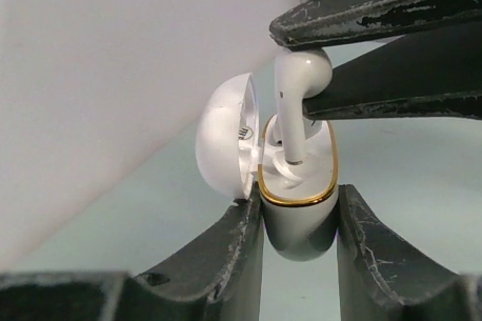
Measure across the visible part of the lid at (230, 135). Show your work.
Real size ≈ 1.7 cm
Endpoints: (196, 135), (257, 135)
Apparent size = 257 - 196 = 61 px
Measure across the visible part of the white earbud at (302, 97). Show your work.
Real size ≈ 3.1 cm
Endpoints: (302, 161), (303, 52)
Apparent size = √((303 - 302)² + (161 - 52)²) = 109 px
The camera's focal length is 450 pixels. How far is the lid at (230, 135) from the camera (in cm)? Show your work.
Distance from the camera = focal length · real size / apparent size = 450 · 1.7 / 61 = 12.5 cm
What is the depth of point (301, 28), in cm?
11.1
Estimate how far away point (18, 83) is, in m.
0.540
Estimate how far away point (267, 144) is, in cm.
13.2
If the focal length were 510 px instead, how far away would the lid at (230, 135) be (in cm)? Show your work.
Distance from the camera = focal length · real size / apparent size = 510 · 1.7 / 61 = 14.2 cm
